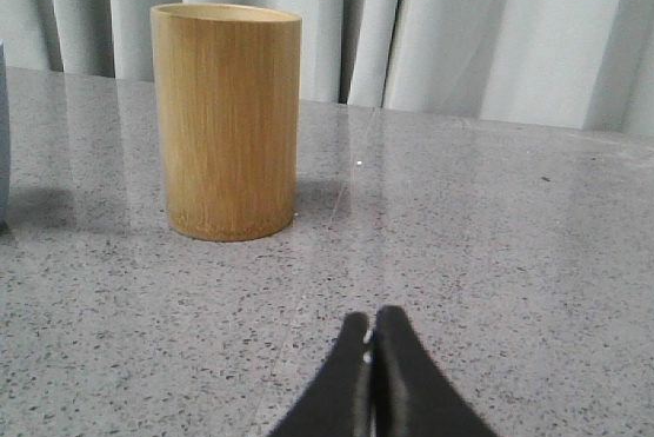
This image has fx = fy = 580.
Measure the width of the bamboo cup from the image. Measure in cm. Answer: About 7.9 cm.
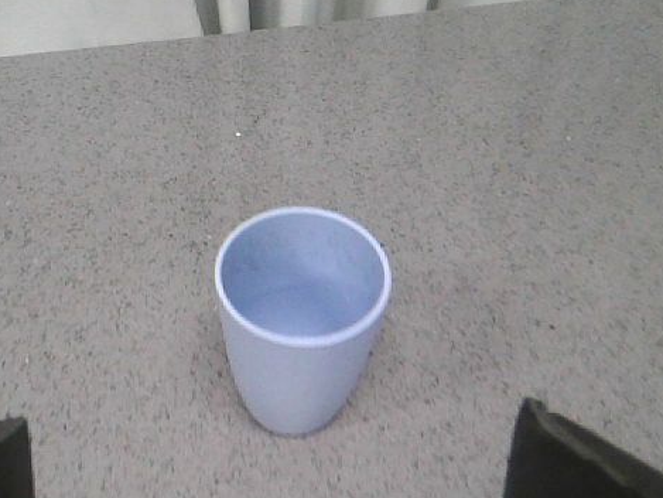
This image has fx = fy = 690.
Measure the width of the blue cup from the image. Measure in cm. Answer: About 7.2 cm.
